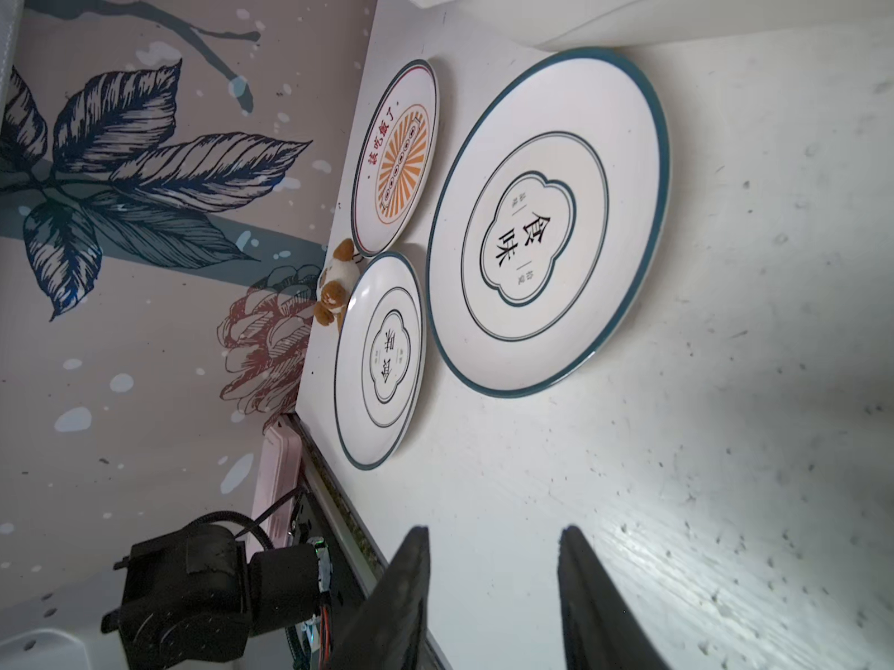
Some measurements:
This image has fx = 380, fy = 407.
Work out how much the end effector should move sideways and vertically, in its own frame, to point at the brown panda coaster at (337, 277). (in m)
0.159 left, then 0.046 down
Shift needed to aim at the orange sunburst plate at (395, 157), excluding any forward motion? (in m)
0.095 left, then 0.061 up
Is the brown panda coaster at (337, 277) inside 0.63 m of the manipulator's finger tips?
yes
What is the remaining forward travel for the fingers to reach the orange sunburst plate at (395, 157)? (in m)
0.363
